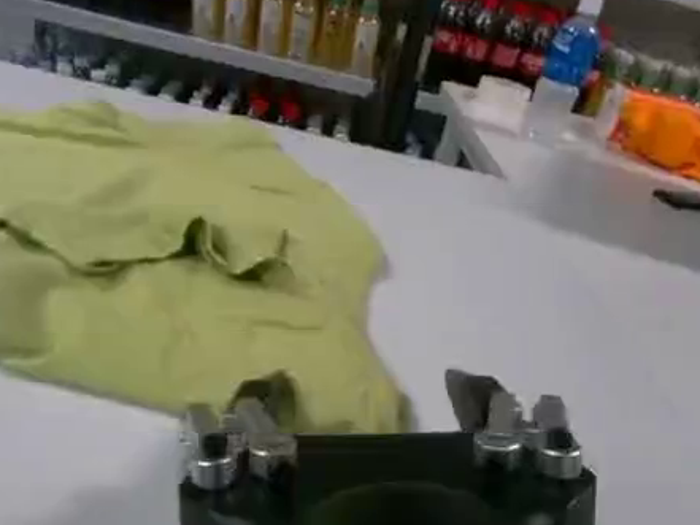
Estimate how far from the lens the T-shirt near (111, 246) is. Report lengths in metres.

0.288

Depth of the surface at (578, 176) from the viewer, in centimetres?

68.9

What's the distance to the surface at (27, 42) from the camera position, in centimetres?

137.4

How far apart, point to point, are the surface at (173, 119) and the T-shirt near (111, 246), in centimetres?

25.3

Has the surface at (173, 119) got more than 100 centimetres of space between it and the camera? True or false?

False

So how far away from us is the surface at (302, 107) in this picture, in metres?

1.365

